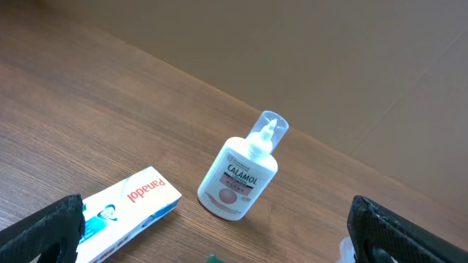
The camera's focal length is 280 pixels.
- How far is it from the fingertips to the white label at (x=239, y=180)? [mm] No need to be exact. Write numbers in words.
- two hundred two millimetres
